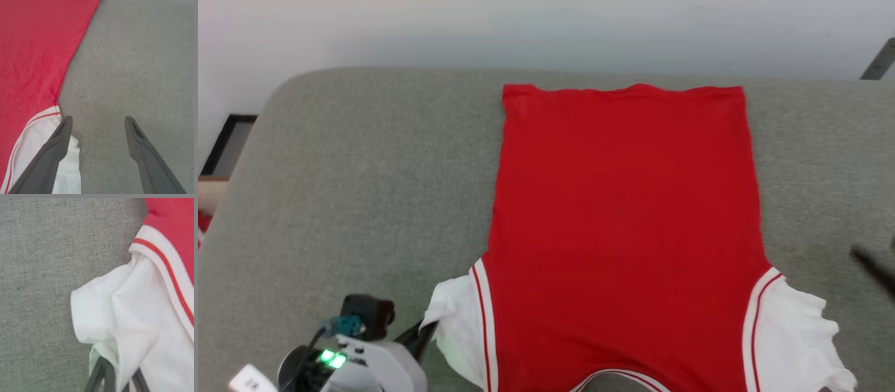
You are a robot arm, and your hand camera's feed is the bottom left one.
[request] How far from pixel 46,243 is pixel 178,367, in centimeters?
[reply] about 11.1 cm
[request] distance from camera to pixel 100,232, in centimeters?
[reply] about 17.7 cm
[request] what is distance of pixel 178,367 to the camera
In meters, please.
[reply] about 0.132 m
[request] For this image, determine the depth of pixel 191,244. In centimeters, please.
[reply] about 16.3 cm
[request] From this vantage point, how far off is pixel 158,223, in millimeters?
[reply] about 165 mm
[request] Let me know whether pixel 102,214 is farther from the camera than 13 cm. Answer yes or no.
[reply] yes
